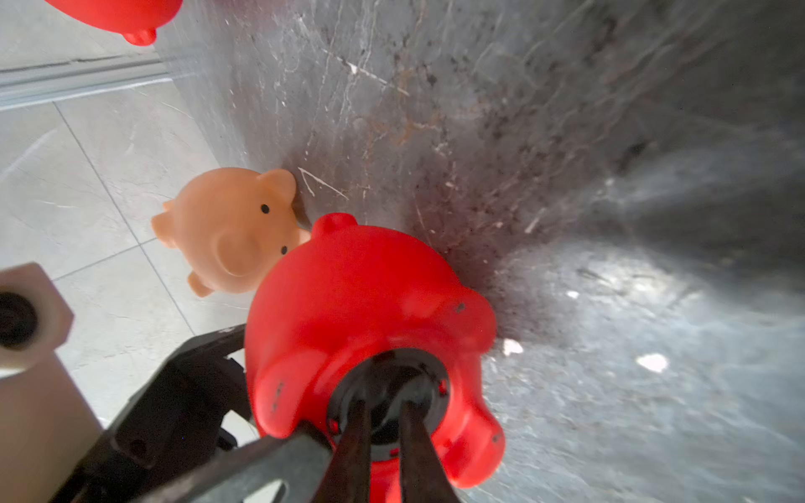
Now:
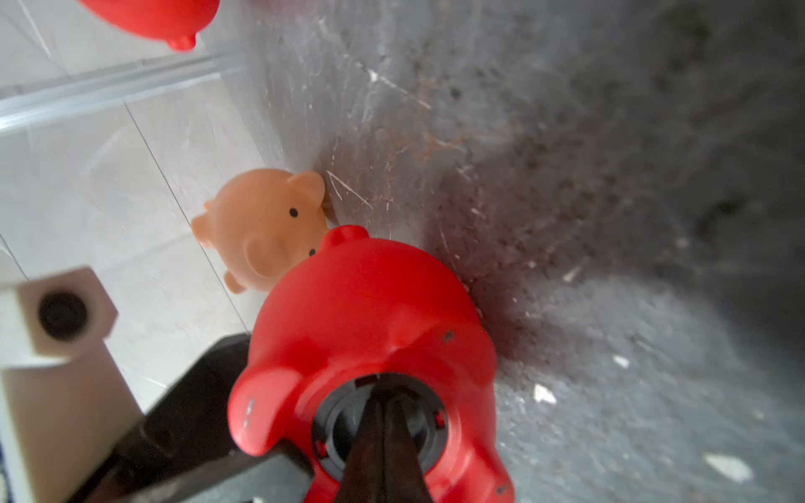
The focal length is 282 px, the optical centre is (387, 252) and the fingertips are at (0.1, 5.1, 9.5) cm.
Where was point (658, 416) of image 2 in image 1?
[601, 336]
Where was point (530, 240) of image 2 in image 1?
[497, 203]
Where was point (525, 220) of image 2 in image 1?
[493, 185]
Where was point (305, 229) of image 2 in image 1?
[277, 226]
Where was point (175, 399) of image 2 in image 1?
[149, 407]
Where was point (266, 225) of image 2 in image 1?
[236, 221]
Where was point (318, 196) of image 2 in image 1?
[289, 194]
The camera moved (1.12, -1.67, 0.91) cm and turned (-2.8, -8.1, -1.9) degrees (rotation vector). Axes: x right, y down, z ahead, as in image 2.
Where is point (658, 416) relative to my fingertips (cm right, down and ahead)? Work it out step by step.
In image 1: (601, 336)
Lens distortion: small
With the camera's turn undone = (601, 336) rotated by (2.8, 8.1, 1.9) degrees = (665, 340)
Parallax in y = 340 - 416 = -76 px
Pixels from centre = 340 - 252 = 88 px
Depth = (focal length * move down - pixels from centre * move ahead) / parallax = (282 * (-1.67) - 88 * 0.91) / (-76) = (-470.94 - 80.08) / (-76) = -551.02 / (-76) = 7.3 cm
Right of the camera ~ 7.0 cm
Down from the camera ~ 4.0 cm
From the fingertips = (right, down, depth) - fingertips = (7.0, 4.0, 7.3) - (0.1, 5.1, 9.5) = (6.9, -1.1, -2.2) cm
Would the fingertips close on that exact spot? no
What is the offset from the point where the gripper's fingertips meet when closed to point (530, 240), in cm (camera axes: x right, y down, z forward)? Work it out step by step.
In image 1: (497, 203)
Lens distortion: small
With the camera's turn undone = (497, 203) rotated by (2.8, 8.1, 1.9) degrees = (549, 189)
Parallax in y = 189 - 240 = -51 px
Pixels from centre = 189 - 252 = -63 px
Depth = (focal length * move down - pixels from centre * move ahead) / parallax = (282 * (-1.67) - (-63) * 0.91) / (-51) = (-470.94 - (-57.33)) / (-51) = -413.61 / (-51) = 8.1 cm
Right of the camera = (x - centre x) * depth / focal length = (530 - 387) * 8.1 / 282 = 4.1 cm
Down from the camera = (y - centre y) * depth / focal length = (240 - 252) * 8.1 / 282 = -0.3 cm
From the fingertips = (right, down, depth) - fingertips = (4.1, -0.3, 8.1) - (0.1, 5.1, 9.5) = (4.0, -5.4, -1.4) cm
Would the fingertips close on that exact spot? no
